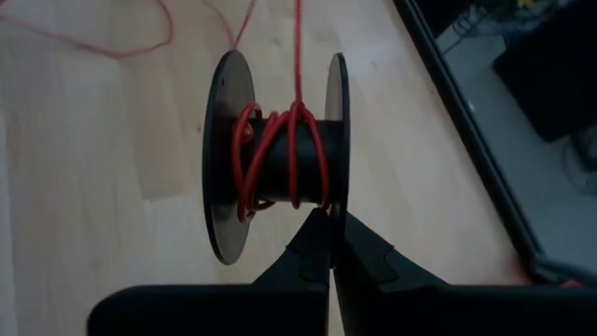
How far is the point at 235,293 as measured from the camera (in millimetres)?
35

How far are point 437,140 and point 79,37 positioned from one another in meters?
0.403

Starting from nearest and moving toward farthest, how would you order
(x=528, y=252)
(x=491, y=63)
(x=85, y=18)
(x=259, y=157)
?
(x=259, y=157)
(x=85, y=18)
(x=528, y=252)
(x=491, y=63)

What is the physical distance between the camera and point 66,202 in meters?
0.229

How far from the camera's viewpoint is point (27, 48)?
25.8 centimetres

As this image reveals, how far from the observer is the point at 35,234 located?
0.216 m

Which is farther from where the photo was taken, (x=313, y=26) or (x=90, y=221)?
(x=313, y=26)

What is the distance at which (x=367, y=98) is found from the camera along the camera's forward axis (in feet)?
1.214

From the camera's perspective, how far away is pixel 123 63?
11.09 inches

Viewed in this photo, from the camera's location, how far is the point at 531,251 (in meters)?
0.353

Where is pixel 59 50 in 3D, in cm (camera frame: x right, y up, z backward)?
(-21.5, 10.5, -26.6)

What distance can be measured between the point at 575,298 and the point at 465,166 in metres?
0.396

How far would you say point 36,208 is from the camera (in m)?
0.221

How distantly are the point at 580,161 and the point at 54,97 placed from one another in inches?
97.78

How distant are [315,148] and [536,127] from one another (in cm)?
216.0

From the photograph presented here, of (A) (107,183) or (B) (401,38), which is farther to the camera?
(B) (401,38)

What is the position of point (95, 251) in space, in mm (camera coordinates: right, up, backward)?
(-154, -61, -224)

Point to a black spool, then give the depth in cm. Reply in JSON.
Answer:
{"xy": [279, 160], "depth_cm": 10.6}
